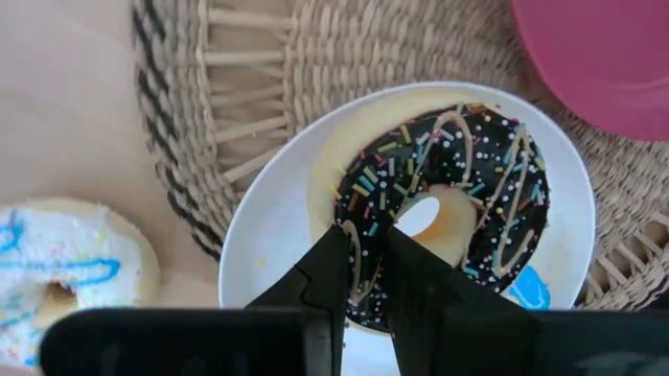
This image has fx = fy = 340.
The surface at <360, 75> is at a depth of 0.16 meters.
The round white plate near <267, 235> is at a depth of 0.16 meters.
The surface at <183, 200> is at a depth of 0.16 meters.
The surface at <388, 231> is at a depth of 0.10 meters.
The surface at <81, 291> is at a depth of 0.15 meters.
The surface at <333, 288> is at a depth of 0.06 meters.
